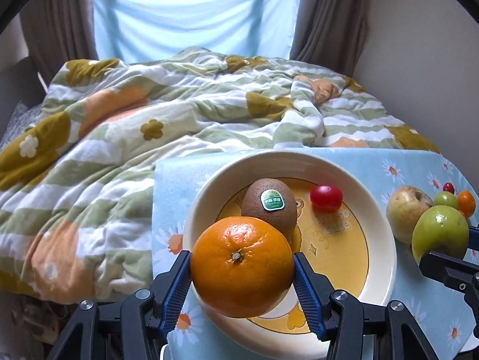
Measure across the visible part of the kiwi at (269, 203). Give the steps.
Actual span ~ 4.9 cm
Opposite edges: (247, 190), (297, 219)
Apparent span = sqrt((297 - 247)**2 + (219 - 190)**2) = 58 px
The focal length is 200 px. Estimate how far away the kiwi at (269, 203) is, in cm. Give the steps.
Distance = focal length * actual span / apparent span = 200 * 4.9 / 58 = 16.9 cm
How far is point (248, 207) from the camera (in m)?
0.169
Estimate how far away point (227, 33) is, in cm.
97.2
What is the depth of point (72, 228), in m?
0.358
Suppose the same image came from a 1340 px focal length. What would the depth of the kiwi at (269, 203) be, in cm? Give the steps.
Distance = focal length * actual span / apparent span = 1340 * 4.9 / 58 = 113.2 cm
